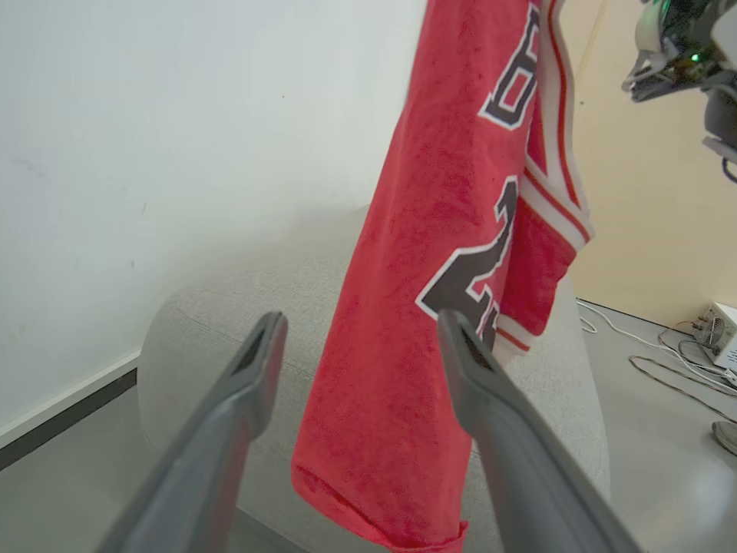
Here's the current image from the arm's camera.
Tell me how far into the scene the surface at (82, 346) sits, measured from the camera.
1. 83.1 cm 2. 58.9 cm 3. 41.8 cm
2
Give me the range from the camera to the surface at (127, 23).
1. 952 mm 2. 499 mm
2
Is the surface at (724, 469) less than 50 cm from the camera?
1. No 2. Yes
1
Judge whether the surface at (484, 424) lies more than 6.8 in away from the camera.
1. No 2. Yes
1
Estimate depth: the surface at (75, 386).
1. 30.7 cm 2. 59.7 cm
2
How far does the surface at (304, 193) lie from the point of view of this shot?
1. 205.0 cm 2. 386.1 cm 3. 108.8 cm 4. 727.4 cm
3
